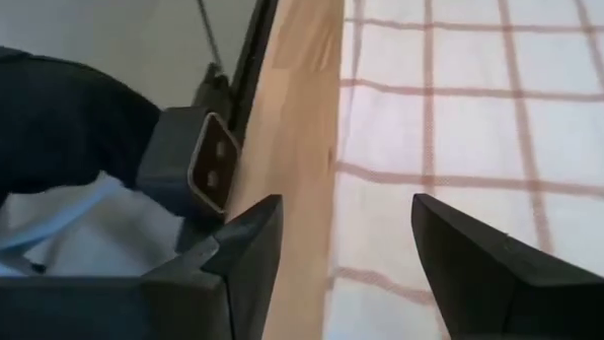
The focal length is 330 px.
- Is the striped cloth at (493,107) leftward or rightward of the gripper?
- right
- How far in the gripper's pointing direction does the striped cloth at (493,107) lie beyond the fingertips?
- 10.8 cm
